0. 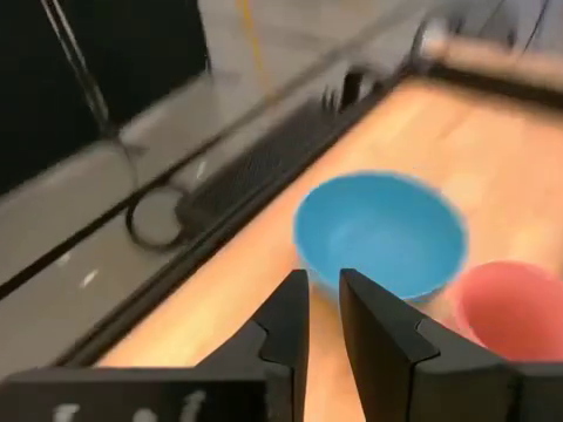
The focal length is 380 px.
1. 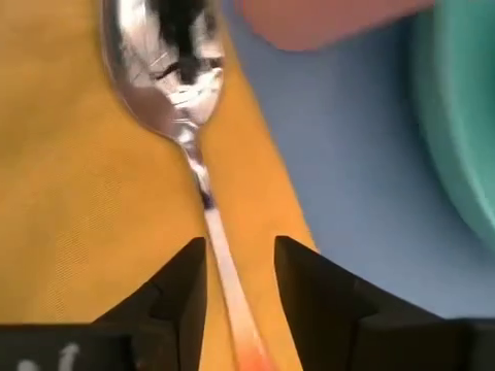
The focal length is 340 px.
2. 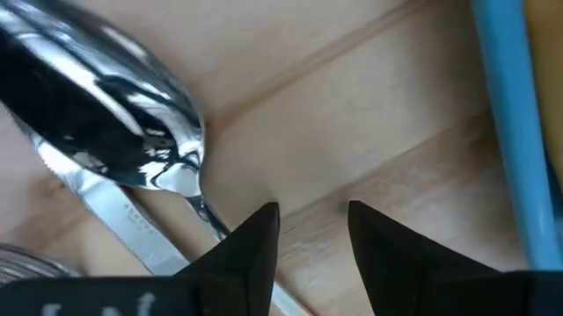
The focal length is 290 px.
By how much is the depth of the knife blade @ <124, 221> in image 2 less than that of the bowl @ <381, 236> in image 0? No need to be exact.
11 inches.
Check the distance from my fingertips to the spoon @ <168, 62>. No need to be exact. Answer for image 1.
About 3 inches.
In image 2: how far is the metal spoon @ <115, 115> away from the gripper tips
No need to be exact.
About 3 inches.
